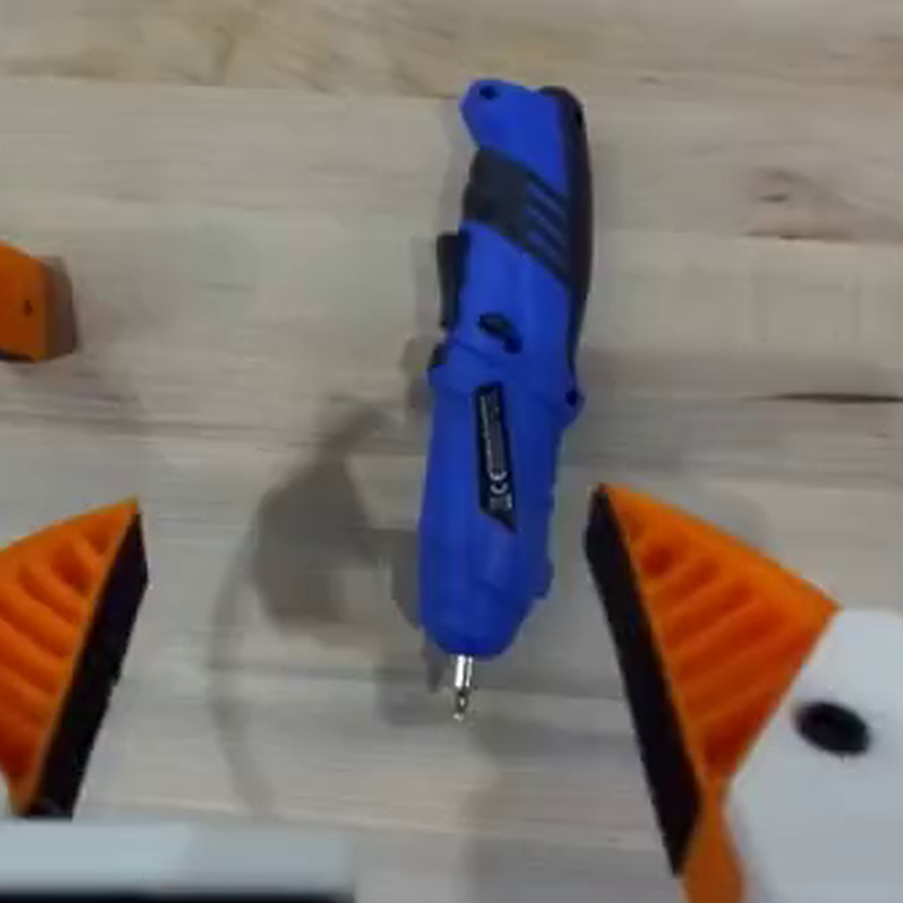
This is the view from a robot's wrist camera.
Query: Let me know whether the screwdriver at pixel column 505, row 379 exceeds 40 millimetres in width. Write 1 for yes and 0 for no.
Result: 1
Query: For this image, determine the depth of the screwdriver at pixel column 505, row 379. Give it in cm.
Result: around 33.8 centimetres
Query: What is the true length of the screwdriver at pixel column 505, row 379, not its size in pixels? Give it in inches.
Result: around 7.9 inches
